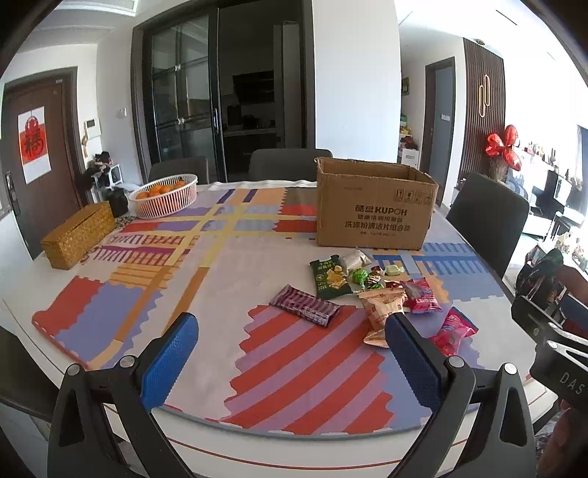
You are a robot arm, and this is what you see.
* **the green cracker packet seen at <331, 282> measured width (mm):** 45
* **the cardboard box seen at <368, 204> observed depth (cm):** 39.1
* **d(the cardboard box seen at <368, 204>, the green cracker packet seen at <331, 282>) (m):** 0.161
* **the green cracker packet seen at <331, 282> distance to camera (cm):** 34.6
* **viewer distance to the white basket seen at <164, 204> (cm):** 60.7
